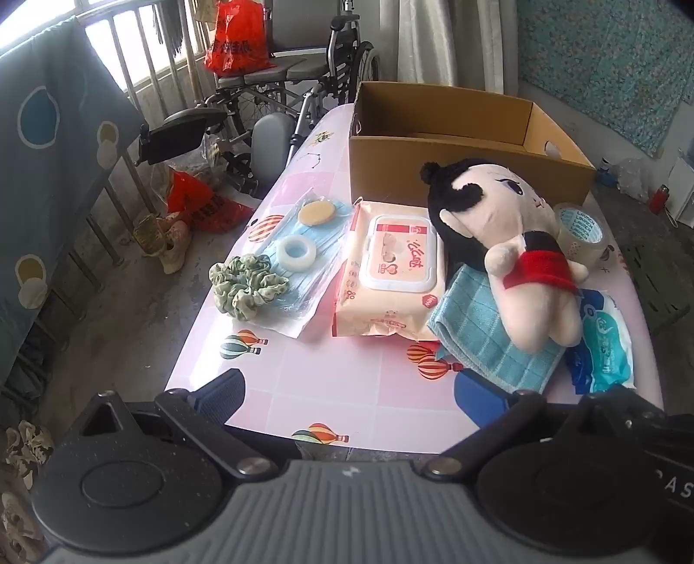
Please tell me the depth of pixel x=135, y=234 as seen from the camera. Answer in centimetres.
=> Pixel x=135, y=234 sits about 106 cm away.
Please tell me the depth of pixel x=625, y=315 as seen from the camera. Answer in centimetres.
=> Pixel x=625, y=315 sits about 35 cm away.
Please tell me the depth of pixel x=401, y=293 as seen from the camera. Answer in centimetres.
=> Pixel x=401, y=293 sits about 33 cm away.
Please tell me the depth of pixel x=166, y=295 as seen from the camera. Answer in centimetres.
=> Pixel x=166, y=295 sits about 104 cm away.
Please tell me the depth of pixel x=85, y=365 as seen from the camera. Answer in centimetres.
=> Pixel x=85, y=365 sits about 87 cm away.
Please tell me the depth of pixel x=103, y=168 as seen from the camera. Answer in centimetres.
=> Pixel x=103, y=168 sits about 92 cm away.
